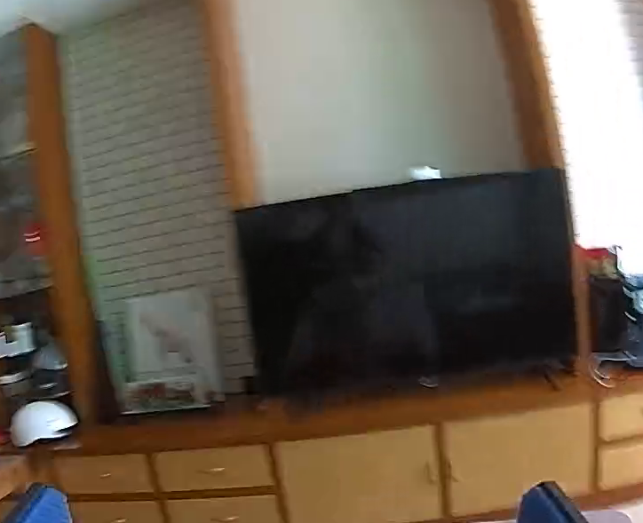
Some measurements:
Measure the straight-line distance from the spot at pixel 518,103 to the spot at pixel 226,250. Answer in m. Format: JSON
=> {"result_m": 1.42}
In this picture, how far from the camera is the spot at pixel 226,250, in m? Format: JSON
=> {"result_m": 2.38}
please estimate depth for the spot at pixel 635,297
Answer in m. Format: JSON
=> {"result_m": 1.83}
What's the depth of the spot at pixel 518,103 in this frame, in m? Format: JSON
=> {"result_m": 2.14}
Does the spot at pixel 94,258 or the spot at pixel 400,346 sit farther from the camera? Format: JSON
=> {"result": "spot at pixel 94,258"}
